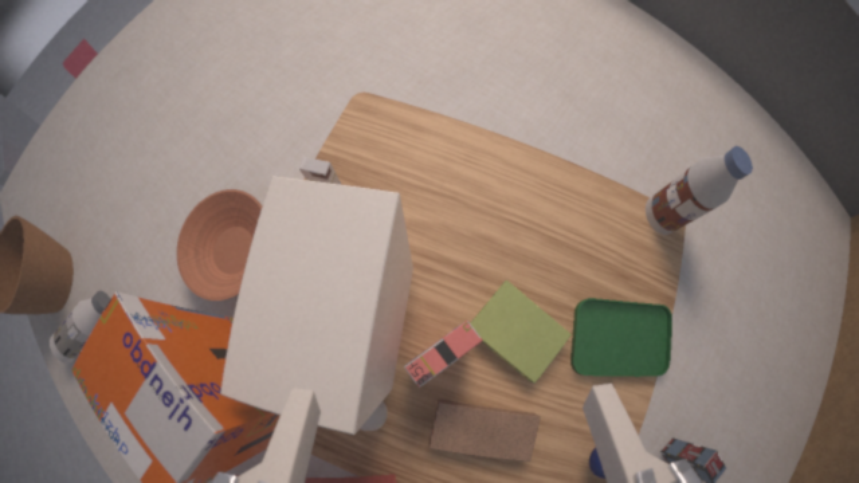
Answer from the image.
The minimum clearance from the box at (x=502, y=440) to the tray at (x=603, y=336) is 6.0 centimetres.
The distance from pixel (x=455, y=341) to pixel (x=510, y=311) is 10.3 centimetres.
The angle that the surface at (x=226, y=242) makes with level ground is 0 degrees.
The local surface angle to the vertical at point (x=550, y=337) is 90 degrees.
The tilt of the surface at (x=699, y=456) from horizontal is 90 degrees.
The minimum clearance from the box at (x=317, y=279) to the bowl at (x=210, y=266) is 7.1 centimetres.
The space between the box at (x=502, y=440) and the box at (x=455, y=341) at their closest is 2.9 centimetres.
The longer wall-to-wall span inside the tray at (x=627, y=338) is 12.3 centimetres.
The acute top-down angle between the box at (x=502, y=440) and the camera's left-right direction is 11 degrees.
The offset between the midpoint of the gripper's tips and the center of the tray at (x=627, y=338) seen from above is 20.5 centimetres.
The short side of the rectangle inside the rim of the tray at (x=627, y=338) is 7.8 centimetres.
